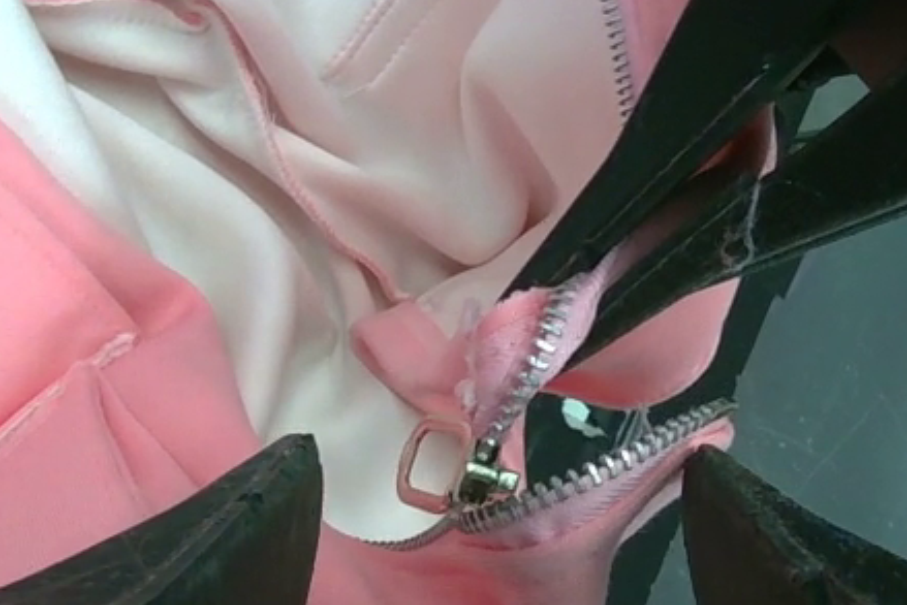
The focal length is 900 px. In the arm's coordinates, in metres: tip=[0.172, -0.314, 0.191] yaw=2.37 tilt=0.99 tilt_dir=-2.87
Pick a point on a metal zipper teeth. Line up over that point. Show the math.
Metal zipper teeth: at (492, 517)
Spot straight below the gripper: (495, 451)
Offset right in the image ≈ -0.009 m
Offset up in the image ≈ -0.008 m
Image right, in the arm's axes = (cos(yaw), sin(yaw)) = (cos(2.37), sin(2.37)) = (-0.717, 0.697)
Image up, in the arm's axes = (-sin(yaw), cos(yaw)) = (-0.697, -0.717)
Move = offset right · image right + offset up · image up = -0.009 · (-0.717, 0.697) + (-0.008) · (-0.697, -0.717) = (0.012, -0.001) m
Target = tip + move = (0.172, -0.314) + (0.012, -0.001) = (0.184, -0.315) m
Distance to move = √(0.012² + (-0.001)²) = 0.012 m
Lined up before moving (within 0.02 m)? 0.012 < 0.02, so yes
